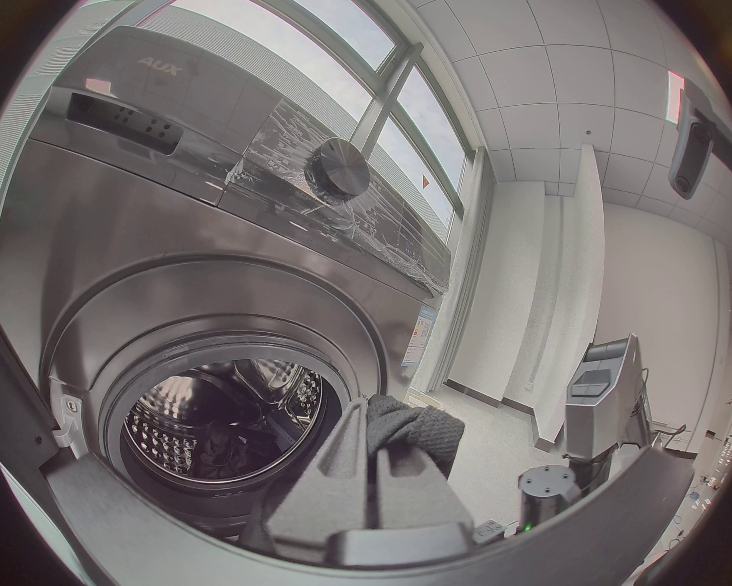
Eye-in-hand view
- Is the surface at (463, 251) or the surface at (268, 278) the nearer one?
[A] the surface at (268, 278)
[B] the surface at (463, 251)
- [A]
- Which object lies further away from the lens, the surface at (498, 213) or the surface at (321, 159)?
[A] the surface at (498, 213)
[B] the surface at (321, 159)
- [A]
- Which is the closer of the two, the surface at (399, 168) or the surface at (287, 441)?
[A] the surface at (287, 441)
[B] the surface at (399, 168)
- [A]
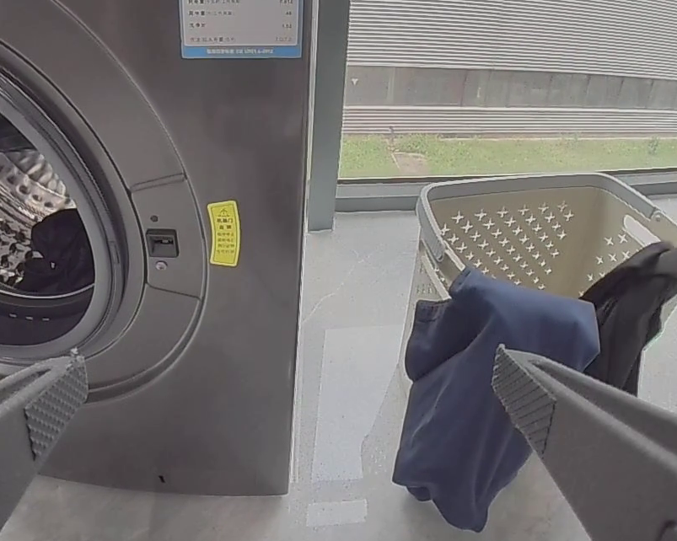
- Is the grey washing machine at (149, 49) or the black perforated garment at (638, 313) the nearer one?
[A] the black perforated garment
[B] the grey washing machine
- [B]
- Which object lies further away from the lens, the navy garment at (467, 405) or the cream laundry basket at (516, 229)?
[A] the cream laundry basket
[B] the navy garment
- [A]
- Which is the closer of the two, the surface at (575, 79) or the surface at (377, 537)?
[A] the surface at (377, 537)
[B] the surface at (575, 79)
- [A]
